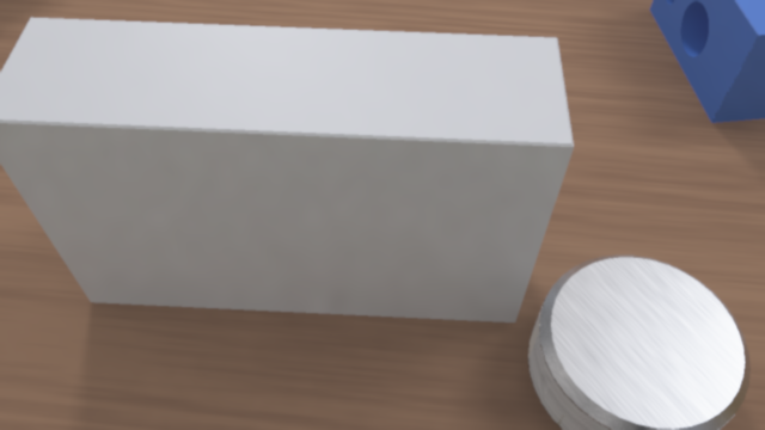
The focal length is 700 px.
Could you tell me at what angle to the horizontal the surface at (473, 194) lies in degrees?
90
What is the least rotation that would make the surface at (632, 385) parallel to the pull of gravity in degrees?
90
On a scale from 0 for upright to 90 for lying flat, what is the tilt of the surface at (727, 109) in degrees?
0
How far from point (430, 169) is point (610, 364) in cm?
11.1
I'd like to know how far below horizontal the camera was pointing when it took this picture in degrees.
53
